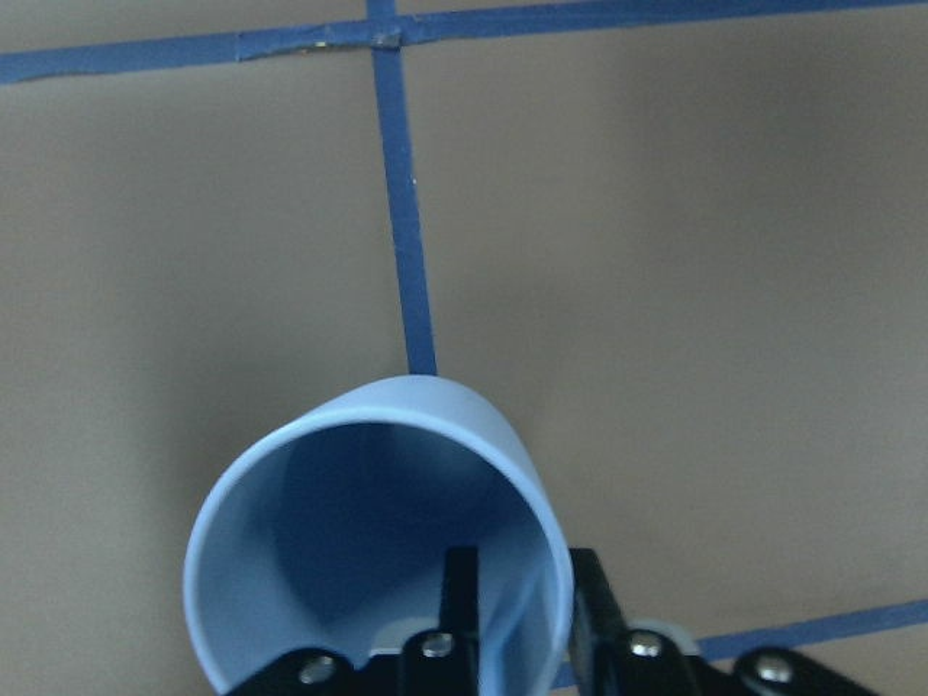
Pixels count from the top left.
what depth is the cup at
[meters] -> around 0.196 m
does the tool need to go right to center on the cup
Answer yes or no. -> no
